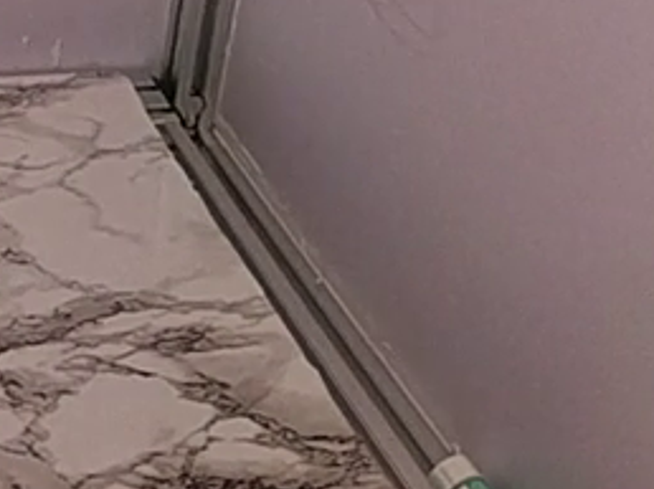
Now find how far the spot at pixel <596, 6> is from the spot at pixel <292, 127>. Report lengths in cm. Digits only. 21.5
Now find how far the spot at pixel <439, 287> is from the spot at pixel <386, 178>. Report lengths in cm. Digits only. 5.8
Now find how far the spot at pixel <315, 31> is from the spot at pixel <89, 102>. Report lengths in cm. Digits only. 12.6
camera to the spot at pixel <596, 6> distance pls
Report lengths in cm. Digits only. 26.9
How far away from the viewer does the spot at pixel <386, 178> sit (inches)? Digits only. 15.1
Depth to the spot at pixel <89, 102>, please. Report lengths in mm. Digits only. 449
